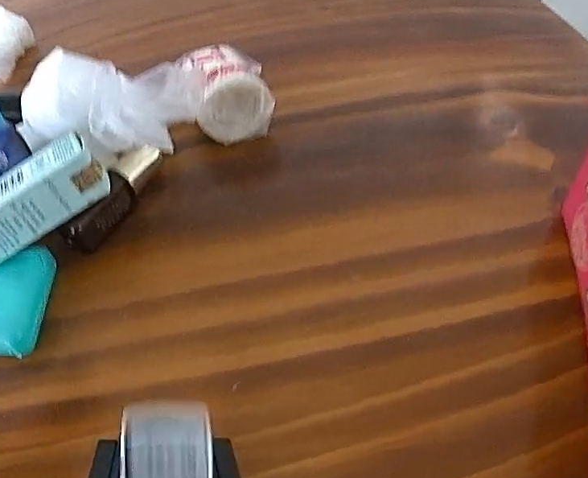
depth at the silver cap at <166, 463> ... 0.098 m.
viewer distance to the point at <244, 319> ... 0.186 m.
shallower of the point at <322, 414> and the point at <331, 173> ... The point at <322, 414>.
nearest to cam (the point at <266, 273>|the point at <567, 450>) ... The point at <567, 450>.
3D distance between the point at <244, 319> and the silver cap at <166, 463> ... 0.090 m.
